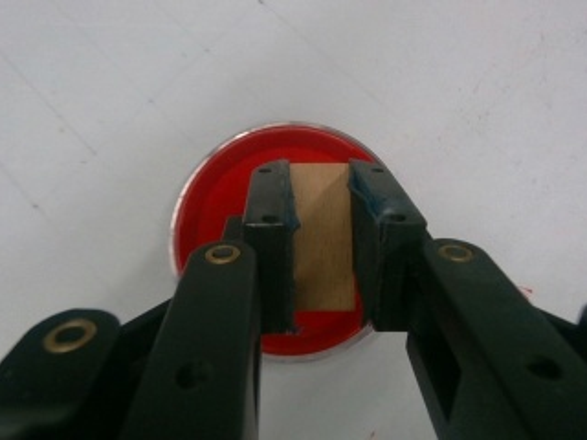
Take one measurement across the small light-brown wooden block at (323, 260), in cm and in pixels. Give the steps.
Physical size ≈ 3.8 cm
Endpoints: (320, 164), (326, 313)
Size in the image = √((326 - 320)² + (313 - 164)²) = 149 px
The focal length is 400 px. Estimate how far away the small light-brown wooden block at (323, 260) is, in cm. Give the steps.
Depth = focal length × physical size / size in the image = 400 × 3.8 / 149 = 10.2 cm
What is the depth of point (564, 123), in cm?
14.5
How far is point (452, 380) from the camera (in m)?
0.069
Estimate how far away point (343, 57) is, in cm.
15.5
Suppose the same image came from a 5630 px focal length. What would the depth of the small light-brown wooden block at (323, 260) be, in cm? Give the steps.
Depth = focal length × physical size / size in the image = 5630 × 3.8 / 149 = 143.6 cm
